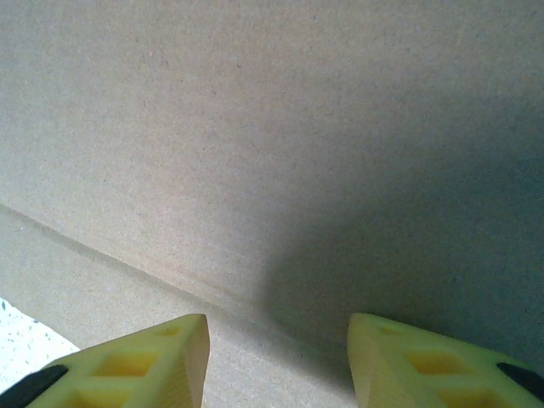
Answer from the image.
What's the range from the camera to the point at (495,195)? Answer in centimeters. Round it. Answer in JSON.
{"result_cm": 7}
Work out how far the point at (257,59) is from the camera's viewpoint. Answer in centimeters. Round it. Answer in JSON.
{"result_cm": 10}
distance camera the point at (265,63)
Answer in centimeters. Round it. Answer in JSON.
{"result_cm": 9}
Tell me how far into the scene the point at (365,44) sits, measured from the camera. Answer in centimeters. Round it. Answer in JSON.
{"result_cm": 8}
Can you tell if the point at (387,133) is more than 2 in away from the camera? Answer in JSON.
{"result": true}
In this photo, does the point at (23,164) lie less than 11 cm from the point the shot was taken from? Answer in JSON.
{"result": false}
